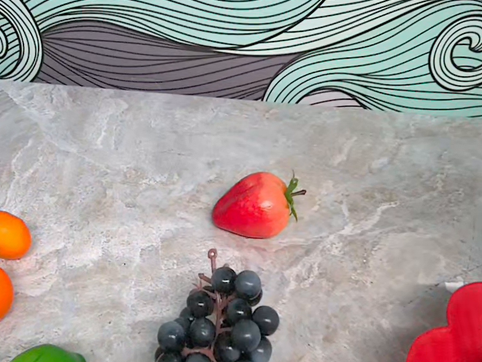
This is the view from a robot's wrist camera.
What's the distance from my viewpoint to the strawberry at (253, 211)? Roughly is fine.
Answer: 40 cm
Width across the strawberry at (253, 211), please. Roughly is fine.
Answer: 7 cm
